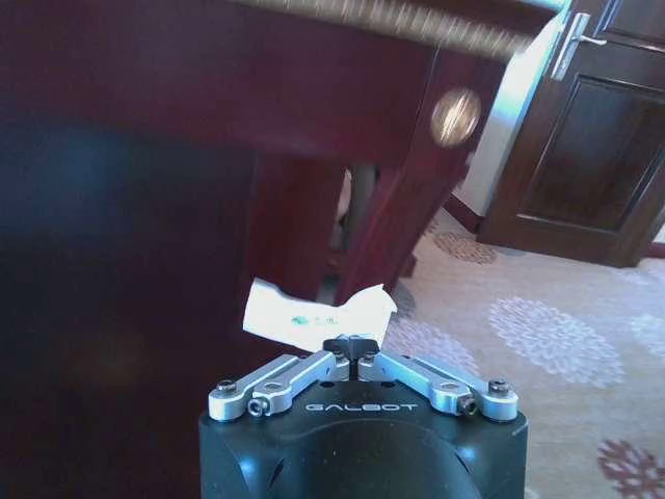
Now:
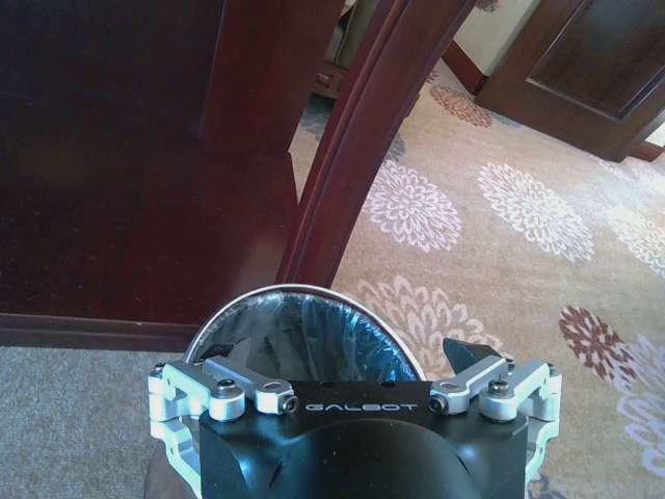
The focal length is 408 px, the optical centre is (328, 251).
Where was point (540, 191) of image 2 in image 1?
[555, 317]
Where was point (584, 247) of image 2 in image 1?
[612, 369]
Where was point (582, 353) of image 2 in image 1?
[632, 495]
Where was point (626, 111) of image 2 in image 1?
[621, 223]
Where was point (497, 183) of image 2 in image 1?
[509, 318]
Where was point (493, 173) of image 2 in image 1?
[503, 308]
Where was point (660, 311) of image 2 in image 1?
out of view
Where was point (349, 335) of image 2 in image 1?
out of view
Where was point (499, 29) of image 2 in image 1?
[482, 178]
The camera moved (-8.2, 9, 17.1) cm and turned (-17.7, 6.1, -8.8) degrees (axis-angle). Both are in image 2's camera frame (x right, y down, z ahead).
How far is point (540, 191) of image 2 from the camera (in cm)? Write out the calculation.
Match in image 1: (555, 317)
Lens distortion: small
Without the rotation = (555, 317) rotated by (17.7, -6.1, 8.8) degrees = (496, 219)
Shift in x = 496 − 540 = -44 px
Pixels from centre = 496 − 328 = 168 px
Depth = (focal length × move right − pixels from centre × move ahead) ÷ shift = (408 × (-8.2) − 168 × 17.1) ÷ (-44) = (-3345.6 − 2872.8) ÷ (-44) = -6218.4 ÷ (-44) = 141.3 cm
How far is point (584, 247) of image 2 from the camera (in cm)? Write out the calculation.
Match in image 1: (612, 369)
Lens distortion: small
Without the rotation = (612, 369) rotated by (17.7, -6.1, 8.8) degrees = (530, 271)
Shift in x = 530 − 584 = -54 px
Pixels from centre = 530 − 328 = 202 px
Depth = (focal length × move right − pixels from centre × move ahead) ÷ shift = (408 × (-8.2) − 202 × 17.1) ÷ (-54) = (-3345.6 − 3454.2) ÷ (-54) = -6799.8 ÷ (-54) = 125.9 cm
